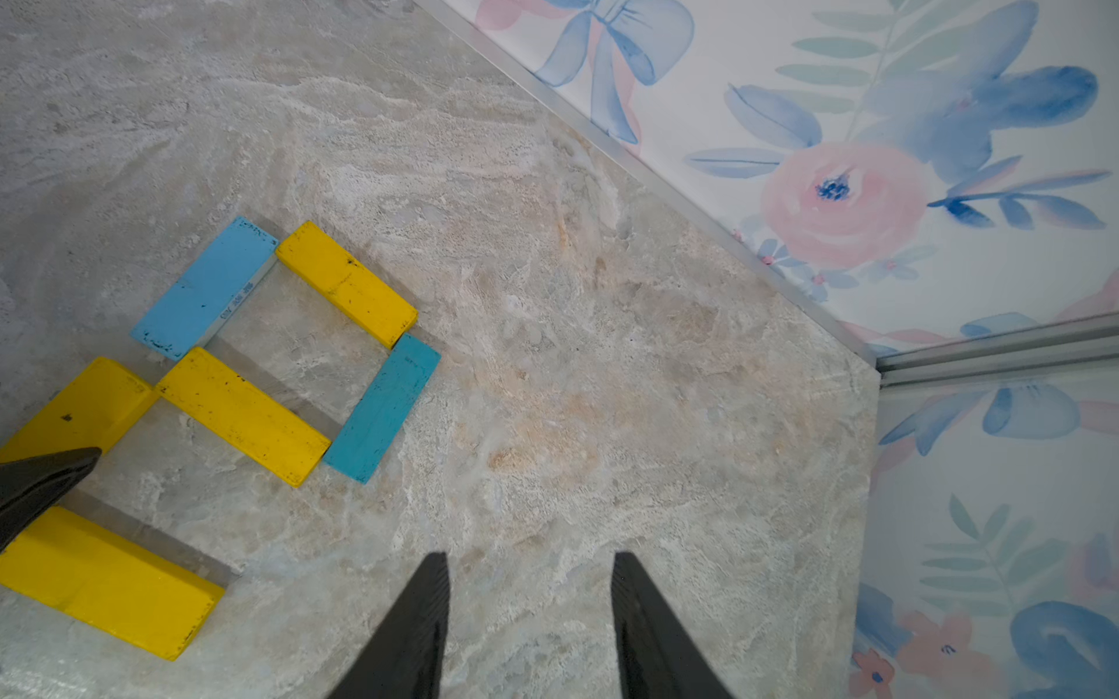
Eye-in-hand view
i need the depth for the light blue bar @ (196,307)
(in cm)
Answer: 22.8 cm
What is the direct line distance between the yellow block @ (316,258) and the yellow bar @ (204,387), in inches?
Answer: 3.7 in
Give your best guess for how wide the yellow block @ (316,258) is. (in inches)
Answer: 1.2 in
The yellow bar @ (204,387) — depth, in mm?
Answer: 221 mm
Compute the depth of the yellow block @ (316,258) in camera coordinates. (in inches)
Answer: 10.1 in
